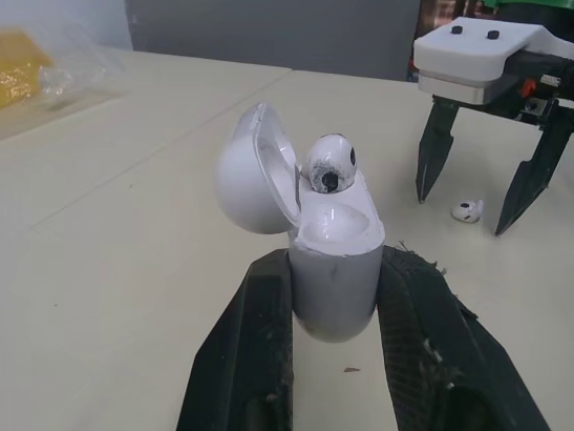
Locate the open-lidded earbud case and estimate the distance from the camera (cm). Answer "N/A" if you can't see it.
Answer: <331, 289>, 8cm
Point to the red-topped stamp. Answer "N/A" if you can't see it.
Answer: N/A
